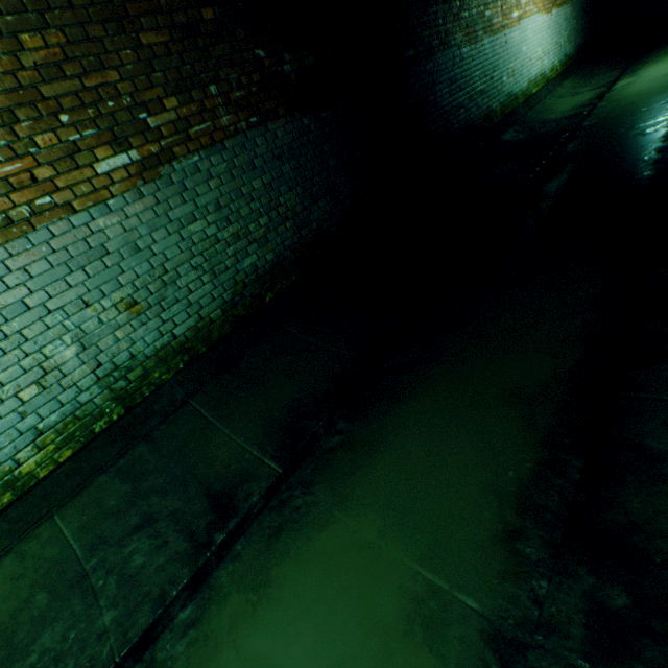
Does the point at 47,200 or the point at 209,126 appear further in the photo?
the point at 209,126

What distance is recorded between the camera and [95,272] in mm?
2824

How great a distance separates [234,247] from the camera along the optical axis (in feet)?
11.9

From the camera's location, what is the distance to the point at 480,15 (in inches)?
268

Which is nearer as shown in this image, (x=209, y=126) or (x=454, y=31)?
(x=209, y=126)

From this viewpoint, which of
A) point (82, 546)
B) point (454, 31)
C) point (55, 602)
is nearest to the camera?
point (55, 602)

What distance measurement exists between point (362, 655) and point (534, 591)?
0.79 metres

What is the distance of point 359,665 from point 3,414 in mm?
2916

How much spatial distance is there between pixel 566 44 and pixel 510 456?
14.6m

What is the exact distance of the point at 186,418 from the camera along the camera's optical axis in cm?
309

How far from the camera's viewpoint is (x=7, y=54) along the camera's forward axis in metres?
2.32

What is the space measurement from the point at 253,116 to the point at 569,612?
454 centimetres

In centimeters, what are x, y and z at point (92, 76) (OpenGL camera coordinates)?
(-193, 206, -267)

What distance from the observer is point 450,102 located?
249 inches

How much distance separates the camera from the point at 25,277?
2.54 metres

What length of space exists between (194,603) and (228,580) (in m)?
0.23

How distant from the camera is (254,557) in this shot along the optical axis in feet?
6.82

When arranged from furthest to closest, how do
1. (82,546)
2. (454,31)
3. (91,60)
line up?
1. (454,31)
2. (91,60)
3. (82,546)

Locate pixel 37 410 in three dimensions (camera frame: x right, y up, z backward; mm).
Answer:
(-2337, -604, -2629)

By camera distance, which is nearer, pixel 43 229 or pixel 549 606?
pixel 549 606

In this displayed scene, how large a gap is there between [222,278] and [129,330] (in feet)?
3.36

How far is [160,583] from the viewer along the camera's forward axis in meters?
2.06

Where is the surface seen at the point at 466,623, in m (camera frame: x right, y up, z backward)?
(0.55, -1.21, -1.39)
